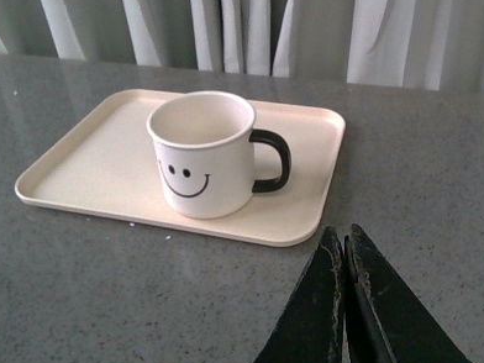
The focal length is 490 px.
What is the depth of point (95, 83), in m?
0.691
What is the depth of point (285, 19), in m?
0.651
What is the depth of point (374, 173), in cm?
51.4
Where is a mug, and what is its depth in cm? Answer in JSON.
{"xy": [201, 132], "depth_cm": 49.0}
